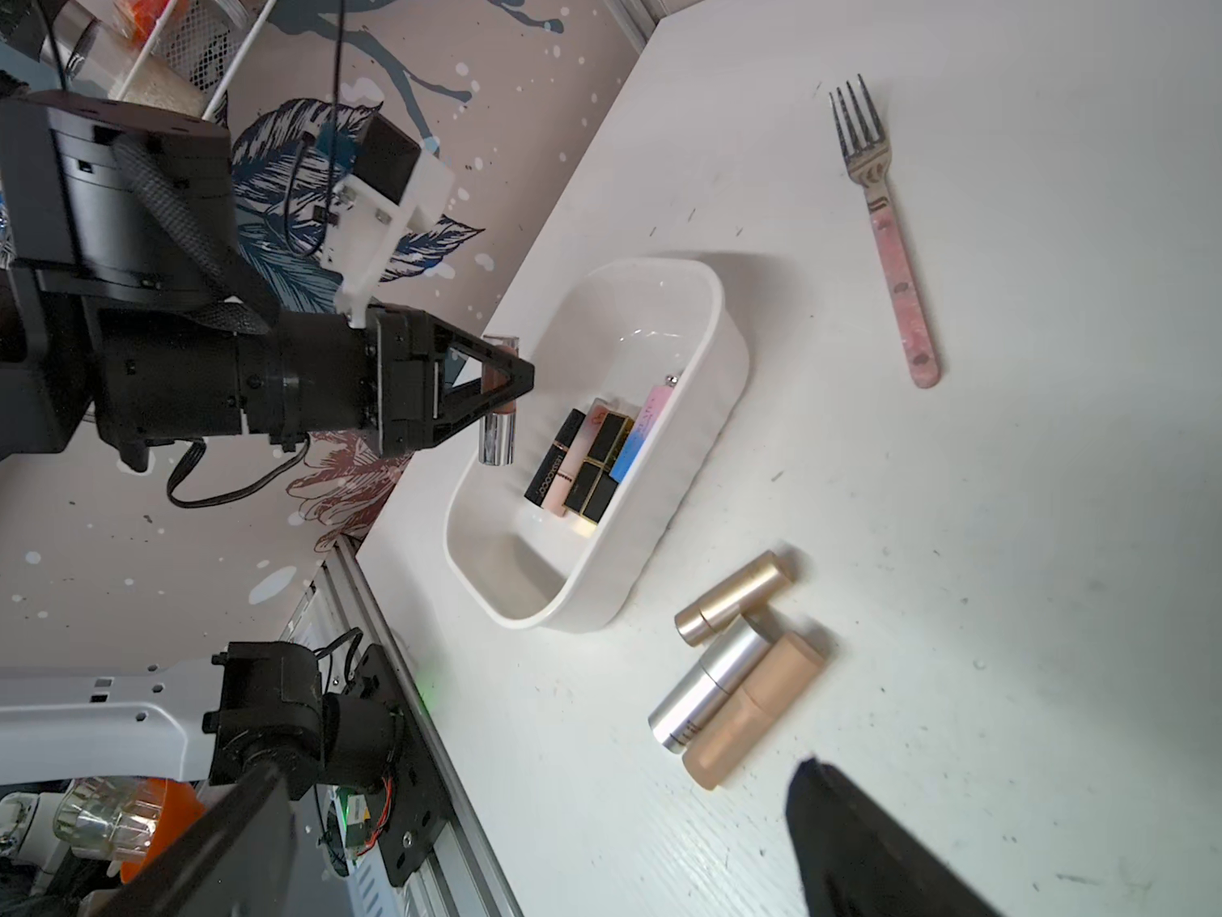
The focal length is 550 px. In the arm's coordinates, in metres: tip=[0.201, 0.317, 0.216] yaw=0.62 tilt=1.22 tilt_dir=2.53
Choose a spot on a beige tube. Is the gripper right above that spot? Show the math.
Beige tube: pixel (791, 665)
Going straight down, the gripper lands at: (884, 860)
Error right in the image ≈ -0.011 m
Error up in the image ≈ 0.071 m
Image right, in the arm's axes = (cos(yaw), sin(yaw)) = (cos(0.62), sin(0.62)) = (0.814, 0.581)
Image up, in the arm's axes = (-sin(yaw), cos(yaw)) = (-0.581, 0.814)
Move = error right · image right + error up · image up = -0.011 · (0.814, 0.581) + 0.071 · (-0.581, 0.814) = (-0.050, 0.051) m
Goal = tip + move = (0.201, 0.317) + (-0.050, 0.051) = (0.151, 0.368) m
Length of the move = √((-0.050)² + 0.051²) = 0.071 m
Lined up (within 0.02 m)? 0.071 ≥ 0.02, so no
